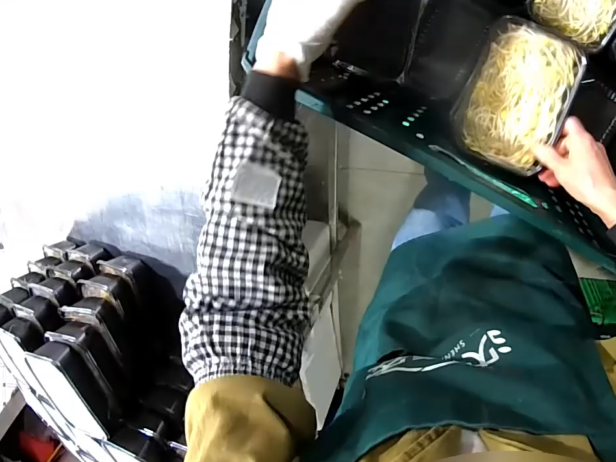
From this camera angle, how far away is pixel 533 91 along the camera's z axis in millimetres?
394

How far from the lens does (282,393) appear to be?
0.278 m

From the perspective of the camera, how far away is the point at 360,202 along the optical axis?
1.506 meters

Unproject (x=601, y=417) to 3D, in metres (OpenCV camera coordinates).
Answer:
(0.182, 0.127, 0.190)

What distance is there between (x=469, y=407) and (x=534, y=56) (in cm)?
38.7

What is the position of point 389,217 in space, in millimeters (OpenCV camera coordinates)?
(341, -55, 1663)

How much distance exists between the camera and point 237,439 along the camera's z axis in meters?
0.239

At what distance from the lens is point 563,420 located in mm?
198

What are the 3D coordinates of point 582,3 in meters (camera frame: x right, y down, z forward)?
(0.325, -0.309, 0.370)

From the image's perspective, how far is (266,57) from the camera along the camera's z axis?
312 mm

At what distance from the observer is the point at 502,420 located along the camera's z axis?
21.1 cm

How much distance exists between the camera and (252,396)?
0.262 meters

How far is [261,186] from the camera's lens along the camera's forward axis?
327 millimetres

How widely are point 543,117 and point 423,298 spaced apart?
278mm
